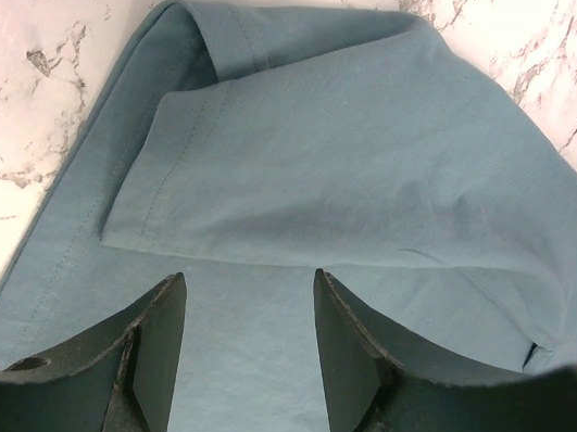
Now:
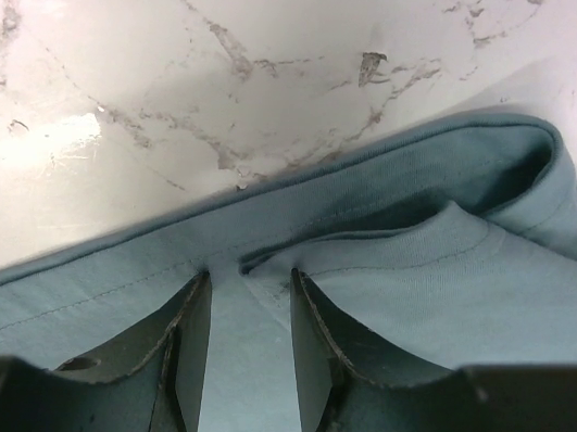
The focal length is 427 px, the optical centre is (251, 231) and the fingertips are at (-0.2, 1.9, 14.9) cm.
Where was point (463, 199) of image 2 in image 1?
[198, 83]
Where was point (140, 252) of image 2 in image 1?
[27, 272]
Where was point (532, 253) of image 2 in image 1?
[261, 78]
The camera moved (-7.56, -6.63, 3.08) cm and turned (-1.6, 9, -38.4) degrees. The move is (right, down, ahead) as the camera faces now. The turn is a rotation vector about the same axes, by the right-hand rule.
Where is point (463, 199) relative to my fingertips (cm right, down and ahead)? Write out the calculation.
Same point in image 1: (198, 83)
Lens distortion: small
Corrected for the turn = (198, 83) rotated by (1.6, -9, 38.4) degrees = (244, 46)
Shift in x = 244 - 463 = -219 px
Pixels from centre = 244 - 251 = -7 px
Depth = (focal length * move right - pixels from centre * move ahead) / shift = (427 * (-7.56) - (-7) * 3.08) / (-219) = (-3228.12 - (-21.56)) / (-219) = -3206.56 / (-219) = 14.6 cm
Right of the camera = (x - centre x) * depth / focal length = (463 - 251) * 14.6 / 427 = 7.2 cm
Down from the camera = (y - centre y) * depth / focal length = (199 - 231) * 14.6 / 427 = -1.1 cm
From the fingertips = (right, down, depth) - fingertips = (7.2, -1.1, 14.6) - (-0.2, 1.9, 14.9) = (7.4, -3.0, -0.3) cm
Would the fingertips close on that exact spot? no
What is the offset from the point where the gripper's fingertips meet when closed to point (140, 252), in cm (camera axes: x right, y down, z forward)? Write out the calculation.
Same point in image 1: (27, 272)
Lens distortion: small
Corrected for the turn = (27, 272) rotated by (1.6, -9, 38.4) degrees = (-33, 78)
Shift in y = 78 - 252 = -174 px
Pixels from centre = 78 - 231 = -153 px
Depth = (focal length * move down - pixels from centre * move ahead) / shift = (427 * (-6.63) - (-153) * 3.08) / (-174) = (-2831.01 - (-471.24)) / (-174) = -2359.77 / (-174) = 13.6 cm
Right of the camera = (x - centre x) * depth / focal length = (140 - 251) * 13.6 / 427 = -3.5 cm
Down from the camera = (y - centre y) * depth / focal length = (252 - 231) * 13.6 / 427 = 0.7 cm
From the fingertips = (right, down, depth) - fingertips = (-3.5, 0.7, 13.6) - (-0.2, 1.9, 14.9) = (-3.3, -1.2, -1.3) cm
Would the fingertips close on that exact spot? no
